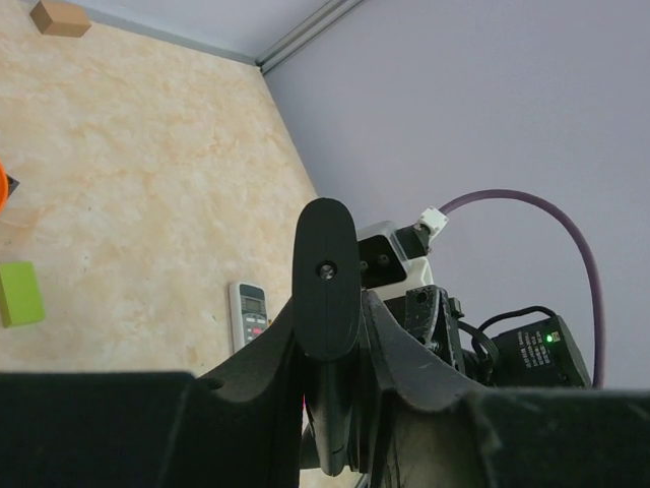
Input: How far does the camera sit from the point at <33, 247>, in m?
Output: 0.391 m.
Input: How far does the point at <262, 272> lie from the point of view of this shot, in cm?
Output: 63.3 cm.
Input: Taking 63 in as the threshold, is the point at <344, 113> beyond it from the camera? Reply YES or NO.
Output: NO.
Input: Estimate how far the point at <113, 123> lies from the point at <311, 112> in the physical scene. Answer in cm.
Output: 45.8 cm.
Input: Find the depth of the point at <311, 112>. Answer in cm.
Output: 89.7 cm.
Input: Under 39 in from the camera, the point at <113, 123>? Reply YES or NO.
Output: YES.
